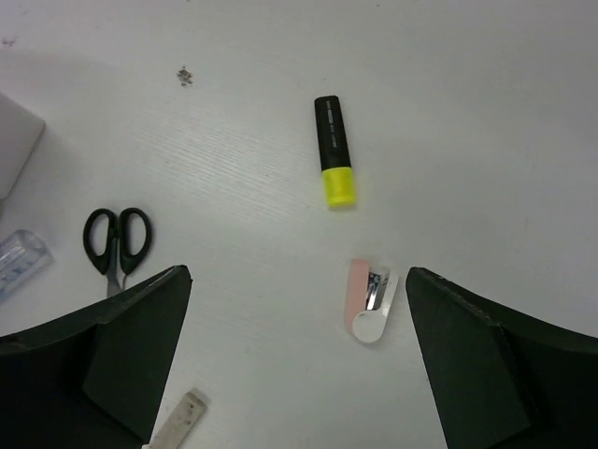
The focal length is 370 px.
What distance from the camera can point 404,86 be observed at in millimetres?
352

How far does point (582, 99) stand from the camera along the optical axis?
1.121ft

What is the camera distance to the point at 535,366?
0.220 ft

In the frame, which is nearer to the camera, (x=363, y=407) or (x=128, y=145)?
(x=363, y=407)

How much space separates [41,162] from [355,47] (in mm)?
330

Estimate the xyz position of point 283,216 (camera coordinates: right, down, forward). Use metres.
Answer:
(-0.011, -0.006, 0.339)

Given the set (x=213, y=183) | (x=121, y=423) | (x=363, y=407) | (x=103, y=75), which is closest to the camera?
(x=121, y=423)

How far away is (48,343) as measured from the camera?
0.235 ft

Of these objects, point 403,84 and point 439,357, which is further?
point 403,84

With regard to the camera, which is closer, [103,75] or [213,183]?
[213,183]

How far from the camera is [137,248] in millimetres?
339

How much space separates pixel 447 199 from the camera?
13.13 inches

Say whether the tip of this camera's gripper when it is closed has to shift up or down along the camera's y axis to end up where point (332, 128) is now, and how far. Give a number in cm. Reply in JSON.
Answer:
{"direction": "up", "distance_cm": 10.6}

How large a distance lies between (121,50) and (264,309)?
0.298 m

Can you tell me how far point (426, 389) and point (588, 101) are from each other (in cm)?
30.4

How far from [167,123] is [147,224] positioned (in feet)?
0.332

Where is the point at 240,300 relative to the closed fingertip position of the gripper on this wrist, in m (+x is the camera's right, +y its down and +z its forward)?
(-0.049, 0.048, 0.180)

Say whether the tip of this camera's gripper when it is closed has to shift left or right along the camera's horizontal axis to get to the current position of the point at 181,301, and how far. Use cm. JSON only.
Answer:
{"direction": "left", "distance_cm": 4.4}

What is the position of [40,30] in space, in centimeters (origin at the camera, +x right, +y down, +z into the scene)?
(-26.8, -20.2, 38.2)

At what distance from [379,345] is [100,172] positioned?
306 millimetres

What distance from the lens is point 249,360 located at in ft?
1.051

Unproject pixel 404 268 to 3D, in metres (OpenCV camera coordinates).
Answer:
(0.096, 0.041, 0.326)

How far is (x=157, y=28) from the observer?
37.5 cm

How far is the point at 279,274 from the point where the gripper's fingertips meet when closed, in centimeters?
18.4

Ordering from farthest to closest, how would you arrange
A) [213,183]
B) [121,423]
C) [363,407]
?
1. [213,183]
2. [363,407]
3. [121,423]

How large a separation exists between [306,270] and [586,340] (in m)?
0.263

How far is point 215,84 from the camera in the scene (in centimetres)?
36.2
